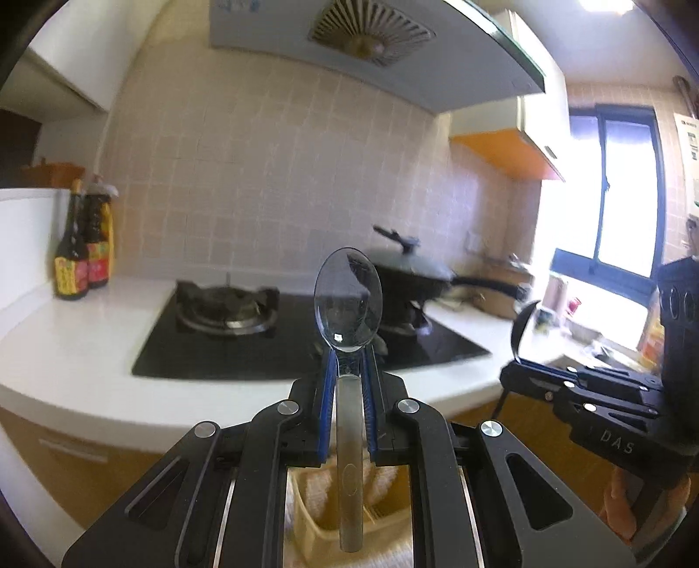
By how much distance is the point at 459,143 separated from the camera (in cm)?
96.3

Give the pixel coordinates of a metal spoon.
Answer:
(348, 301)

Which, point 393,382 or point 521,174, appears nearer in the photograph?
point 393,382

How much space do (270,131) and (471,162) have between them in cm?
86.0

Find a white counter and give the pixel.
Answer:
[78, 344]

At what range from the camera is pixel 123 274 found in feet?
1.97

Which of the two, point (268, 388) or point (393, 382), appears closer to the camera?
point (393, 382)

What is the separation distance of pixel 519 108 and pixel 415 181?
1.649 feet

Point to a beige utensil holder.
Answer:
[315, 511]

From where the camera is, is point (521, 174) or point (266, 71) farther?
point (521, 174)

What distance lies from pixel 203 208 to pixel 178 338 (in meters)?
0.45

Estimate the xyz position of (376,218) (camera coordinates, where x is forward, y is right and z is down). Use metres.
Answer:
(0.914, 0.094, -0.249)

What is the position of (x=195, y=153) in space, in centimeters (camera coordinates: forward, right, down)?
(60.9, -44.2, -39.2)

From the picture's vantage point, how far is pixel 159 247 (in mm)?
640

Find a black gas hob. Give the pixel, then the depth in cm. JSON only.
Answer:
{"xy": [245, 344], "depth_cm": 42.7}

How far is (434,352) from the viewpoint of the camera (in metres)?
0.55

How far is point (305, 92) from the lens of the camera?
2.225 ft

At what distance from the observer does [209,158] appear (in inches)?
24.93

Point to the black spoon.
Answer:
(522, 326)

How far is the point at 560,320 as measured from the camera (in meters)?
1.01

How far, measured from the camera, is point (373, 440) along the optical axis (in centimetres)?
6.6

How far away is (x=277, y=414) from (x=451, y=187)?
114.4cm
